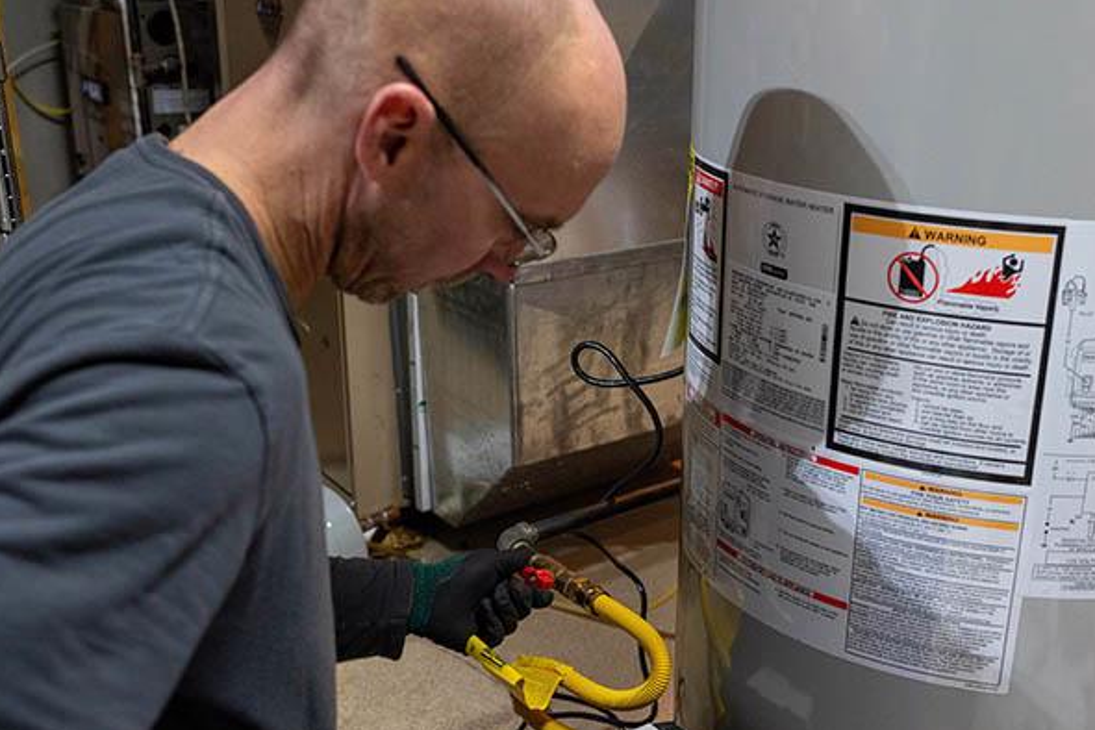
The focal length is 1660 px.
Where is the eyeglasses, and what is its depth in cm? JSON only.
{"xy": [527, 230], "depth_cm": 113.5}
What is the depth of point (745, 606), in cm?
140.1
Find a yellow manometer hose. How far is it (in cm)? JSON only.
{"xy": [567, 677], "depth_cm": 161.3}
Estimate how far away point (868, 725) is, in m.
1.334
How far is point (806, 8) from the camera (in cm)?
122.1
